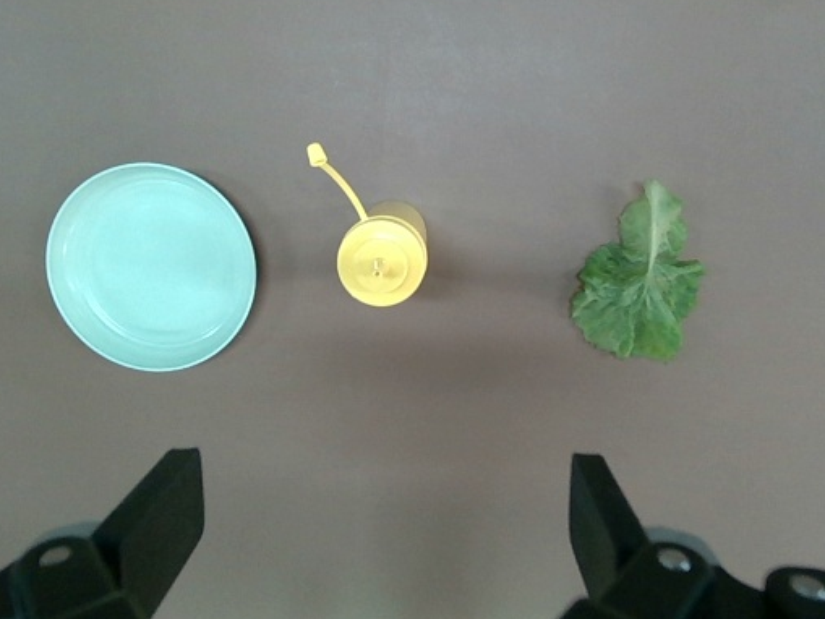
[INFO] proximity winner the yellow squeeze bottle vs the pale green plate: yellow squeeze bottle
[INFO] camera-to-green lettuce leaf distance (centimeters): 58.2
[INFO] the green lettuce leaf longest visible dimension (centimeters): 16.1
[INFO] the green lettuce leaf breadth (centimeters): 10.6
